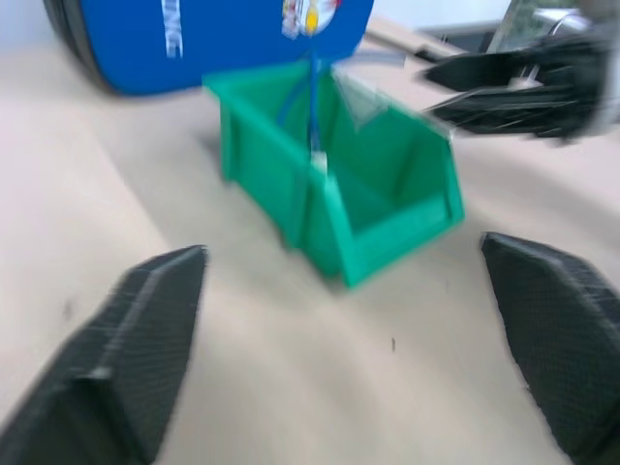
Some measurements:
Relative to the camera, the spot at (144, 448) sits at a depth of 63 mm.
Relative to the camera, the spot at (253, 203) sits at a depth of 289 mm.
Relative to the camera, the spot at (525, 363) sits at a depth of 79 mm.
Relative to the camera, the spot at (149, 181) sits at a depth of 294 mm.
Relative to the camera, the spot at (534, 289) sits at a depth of 77 mm.
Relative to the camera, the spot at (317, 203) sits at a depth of 205 mm.
